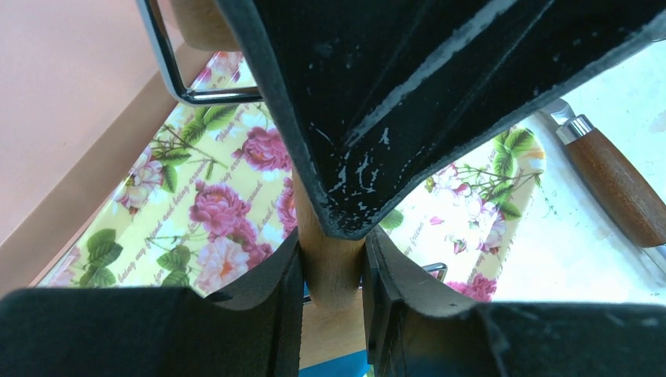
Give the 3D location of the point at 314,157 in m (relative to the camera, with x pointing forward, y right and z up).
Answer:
(0.068, -0.005, 0.006)

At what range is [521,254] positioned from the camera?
0.688 ft

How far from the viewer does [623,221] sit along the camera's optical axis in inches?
8.09

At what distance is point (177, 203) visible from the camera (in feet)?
0.67

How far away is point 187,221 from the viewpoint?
0.20 m

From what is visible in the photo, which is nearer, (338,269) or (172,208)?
(338,269)

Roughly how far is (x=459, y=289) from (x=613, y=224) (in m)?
0.11

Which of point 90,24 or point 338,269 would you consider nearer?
point 338,269

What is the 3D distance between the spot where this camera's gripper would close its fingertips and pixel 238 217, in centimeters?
8.0

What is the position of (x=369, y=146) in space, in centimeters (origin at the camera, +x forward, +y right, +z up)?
(6.9, 0.6, 0.9)

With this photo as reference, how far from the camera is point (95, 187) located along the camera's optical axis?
0.19m

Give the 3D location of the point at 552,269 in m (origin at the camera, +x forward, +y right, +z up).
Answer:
(0.209, 0.133, -0.051)

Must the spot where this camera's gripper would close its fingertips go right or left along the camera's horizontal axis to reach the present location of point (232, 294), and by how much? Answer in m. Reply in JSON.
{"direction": "left", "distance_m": 0.023}

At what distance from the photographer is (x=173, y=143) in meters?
0.21

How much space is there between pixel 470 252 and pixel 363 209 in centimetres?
15.0

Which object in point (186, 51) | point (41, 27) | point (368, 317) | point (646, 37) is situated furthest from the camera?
point (41, 27)

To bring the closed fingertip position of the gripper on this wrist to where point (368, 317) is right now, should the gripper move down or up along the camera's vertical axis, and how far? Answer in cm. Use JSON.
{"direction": "down", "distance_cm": 2.5}

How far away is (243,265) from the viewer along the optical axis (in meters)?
0.20

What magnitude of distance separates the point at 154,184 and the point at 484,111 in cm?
19.8

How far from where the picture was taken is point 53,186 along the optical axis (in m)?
0.17

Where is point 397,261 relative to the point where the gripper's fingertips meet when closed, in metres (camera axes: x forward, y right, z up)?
(-0.049, 0.017, -0.002)

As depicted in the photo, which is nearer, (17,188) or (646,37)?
(646,37)

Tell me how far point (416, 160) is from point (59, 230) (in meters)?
0.20

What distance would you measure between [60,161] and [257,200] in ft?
0.39

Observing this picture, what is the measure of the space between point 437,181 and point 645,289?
14.6cm

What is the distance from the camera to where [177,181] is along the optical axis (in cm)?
20.6

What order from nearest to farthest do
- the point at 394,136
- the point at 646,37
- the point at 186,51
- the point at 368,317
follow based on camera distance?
1. the point at 646,37
2. the point at 394,136
3. the point at 368,317
4. the point at 186,51
